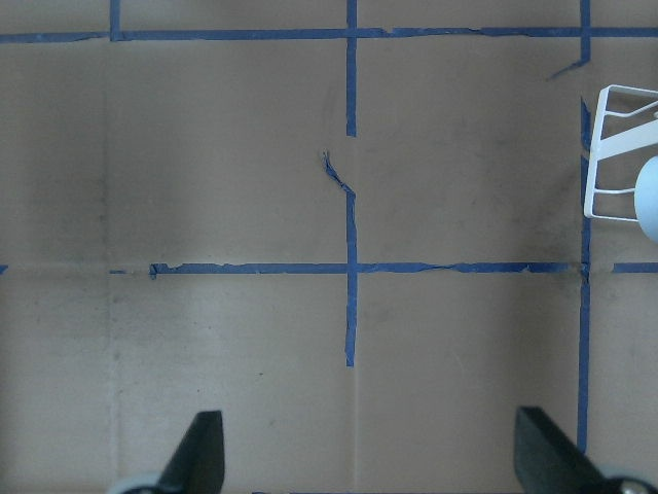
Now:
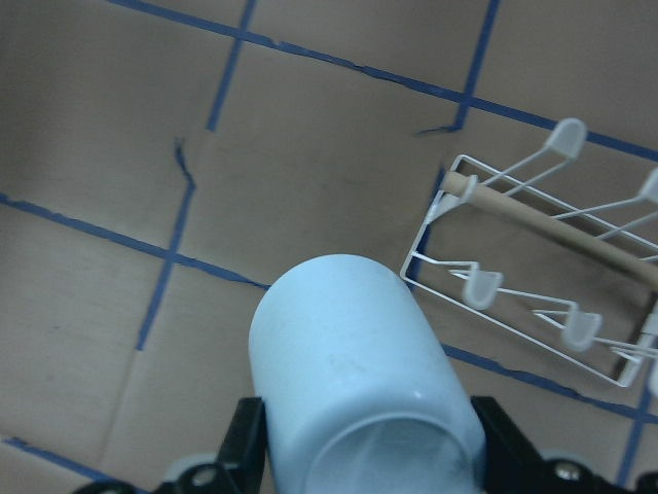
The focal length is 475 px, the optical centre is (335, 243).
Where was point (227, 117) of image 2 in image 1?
[363, 118]
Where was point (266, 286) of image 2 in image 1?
[454, 265]
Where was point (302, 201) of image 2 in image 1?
[463, 175]
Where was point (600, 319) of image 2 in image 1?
out of view
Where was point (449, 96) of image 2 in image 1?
[569, 33]
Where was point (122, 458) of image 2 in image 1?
[369, 471]
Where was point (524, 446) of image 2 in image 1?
on the gripper
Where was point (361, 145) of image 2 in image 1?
[502, 105]
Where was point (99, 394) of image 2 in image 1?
[326, 421]
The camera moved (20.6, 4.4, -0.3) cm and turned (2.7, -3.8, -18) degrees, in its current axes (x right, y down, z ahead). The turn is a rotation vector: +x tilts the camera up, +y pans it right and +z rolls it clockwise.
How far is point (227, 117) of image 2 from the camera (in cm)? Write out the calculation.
Match in image 1: (363, 118)
Lens distortion: small
With the camera's turn undone = (363, 118) rotated by (-2.7, 3.8, 18) degrees = (428, 160)
Shift in x = 428 - 227 = 201 px
Pixels from centre = 428 - 335 = 93 px
Depth = (focal length × move right - pixels from centre × move ahead) / shift = (475 × 20.6 - 93 × (-0.3)) / 201 = (9785 - (-27.9)) / 201 = 9812.9 / 201 = 48.8 cm
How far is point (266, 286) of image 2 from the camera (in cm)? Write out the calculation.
Match in image 1: (454, 265)
Lens distortion: small
With the camera's turn undone = (454, 265) rotated by (-2.7, 3.8, 18) degrees = (472, 329)
Shift in x = 472 - 266 = 206 px
Pixels from centre = 472 - 335 = 137 px
Depth = (focal length × move right - pixels from centre × move ahead) / shift = (475 × 20.6 - 137 × (-0.3)) / 206 = (9785 - (-41.1)) / 206 = 9826.1 / 206 = 47.7 cm
